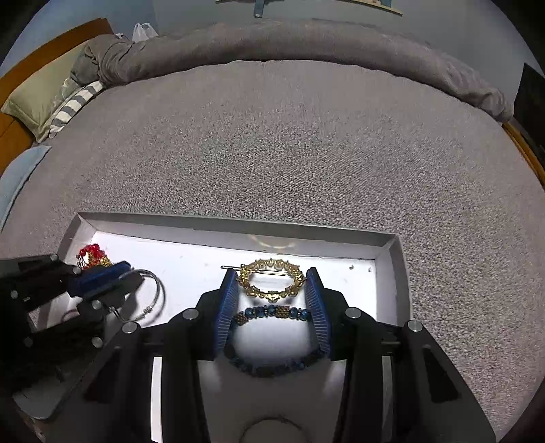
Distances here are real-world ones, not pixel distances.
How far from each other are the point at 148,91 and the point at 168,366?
599 mm

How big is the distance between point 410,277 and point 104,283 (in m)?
0.230

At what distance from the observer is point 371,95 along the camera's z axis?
0.285 m

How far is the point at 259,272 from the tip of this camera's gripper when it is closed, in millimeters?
10

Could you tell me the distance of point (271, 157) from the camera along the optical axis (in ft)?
0.681

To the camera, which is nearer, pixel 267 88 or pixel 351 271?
pixel 351 271

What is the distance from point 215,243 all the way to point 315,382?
0.117 meters

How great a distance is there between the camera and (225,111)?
274mm

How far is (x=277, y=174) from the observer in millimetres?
193

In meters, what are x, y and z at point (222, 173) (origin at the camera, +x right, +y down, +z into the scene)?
(-0.047, -0.050, 0.201)

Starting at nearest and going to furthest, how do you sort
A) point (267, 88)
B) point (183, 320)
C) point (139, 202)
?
point (183, 320), point (139, 202), point (267, 88)

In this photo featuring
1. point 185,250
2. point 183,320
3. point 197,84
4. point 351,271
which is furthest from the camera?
point 197,84

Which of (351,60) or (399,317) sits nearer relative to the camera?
(399,317)

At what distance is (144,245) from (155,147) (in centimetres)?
15.6

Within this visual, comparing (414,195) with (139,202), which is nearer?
(414,195)

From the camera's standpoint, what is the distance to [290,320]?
0.400 ft

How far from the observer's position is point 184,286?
0.460 feet

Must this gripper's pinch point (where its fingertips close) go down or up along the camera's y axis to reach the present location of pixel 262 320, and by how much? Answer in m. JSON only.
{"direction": "down", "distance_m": 0.025}

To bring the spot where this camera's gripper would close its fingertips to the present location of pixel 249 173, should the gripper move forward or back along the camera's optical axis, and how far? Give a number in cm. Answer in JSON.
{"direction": "forward", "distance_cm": 6.8}

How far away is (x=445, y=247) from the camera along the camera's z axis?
5.39 inches

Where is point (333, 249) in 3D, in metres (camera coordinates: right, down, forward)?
(0.041, 0.017, 0.130)

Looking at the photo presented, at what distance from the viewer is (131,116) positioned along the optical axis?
33.0 centimetres

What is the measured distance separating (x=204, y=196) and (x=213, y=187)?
0.043 ft

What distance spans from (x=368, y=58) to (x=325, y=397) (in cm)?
62.2

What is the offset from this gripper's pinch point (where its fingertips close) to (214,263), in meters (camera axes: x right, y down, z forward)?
(-0.042, -0.008, 0.018)

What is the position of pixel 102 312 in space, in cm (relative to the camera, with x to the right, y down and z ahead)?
(-10.8, 5.7, 9.3)

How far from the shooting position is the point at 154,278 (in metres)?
0.144
